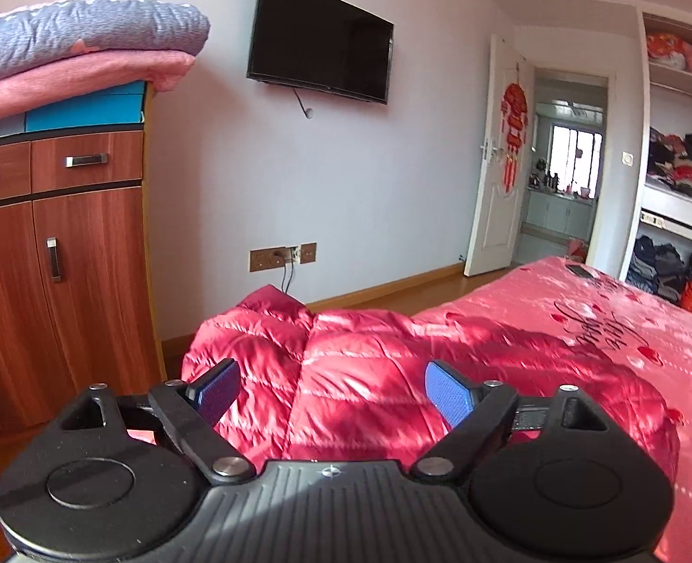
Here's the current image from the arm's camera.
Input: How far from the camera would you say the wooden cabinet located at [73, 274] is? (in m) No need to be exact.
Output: 0.58
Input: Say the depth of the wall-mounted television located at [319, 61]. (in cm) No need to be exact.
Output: 105
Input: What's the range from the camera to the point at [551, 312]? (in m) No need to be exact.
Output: 0.70
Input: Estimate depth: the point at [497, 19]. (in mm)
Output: 1924
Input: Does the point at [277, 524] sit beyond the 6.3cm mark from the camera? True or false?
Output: False.
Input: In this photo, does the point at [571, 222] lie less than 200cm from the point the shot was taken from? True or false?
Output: False.
